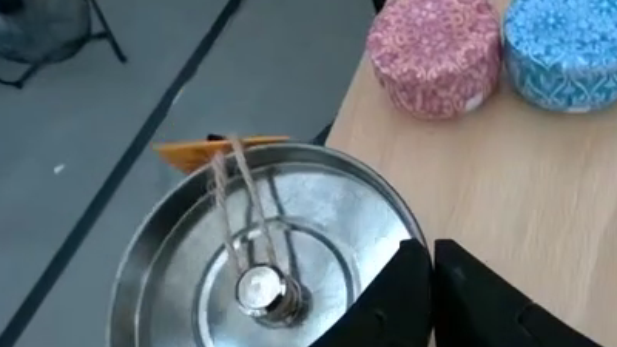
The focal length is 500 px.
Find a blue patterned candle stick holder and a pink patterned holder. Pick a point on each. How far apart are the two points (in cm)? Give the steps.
Blue patterned candle stick holder: at (582, 14), depth ≈ 21.3 cm
Pink patterned holder: at (434, 36), depth ≈ 22.6 cm
Difference across the image ≈ 6.2 cm
Depth difference = 22.6 - 21.3 = 1.3 cm
Distance = sqrt(difference across the image^2 + depth difference^2) = sqrt(6.2^2 + 1.3^2) = 6.3 cm
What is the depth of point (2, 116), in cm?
203.8
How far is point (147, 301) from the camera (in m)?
0.138
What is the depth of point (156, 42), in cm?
204.8
